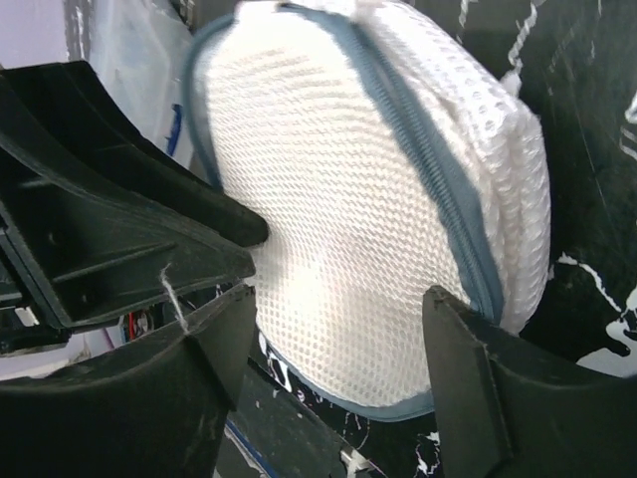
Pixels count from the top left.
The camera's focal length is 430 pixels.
> Would you say pixel column 90, row 118 is behind pixel column 41, row 34, depth-wise, from the camera's view? Reply YES or NO.
NO.
> Checking: how far is pixel column 174, row 245 from pixel column 41, row 34? I need it in mm.
About 642 millimetres.
> Pixel column 194, row 188 closer than 400 millimetres to the lens? Reply YES or NO.
YES.
> Report the depth value at pixel column 251, row 160. I need it in mm.
About 200 millimetres.
> Of pixel column 13, row 339 and pixel column 174, row 245, which lies nearer to the camera?
Pixel column 174, row 245.
> What's the range from the camera to pixel column 557, row 224? I need it in mm.
About 126 millimetres.
> What's the straight distance from pixel column 557, row 224 over to pixel column 90, row 118? I need it in mm.
About 204 millimetres.
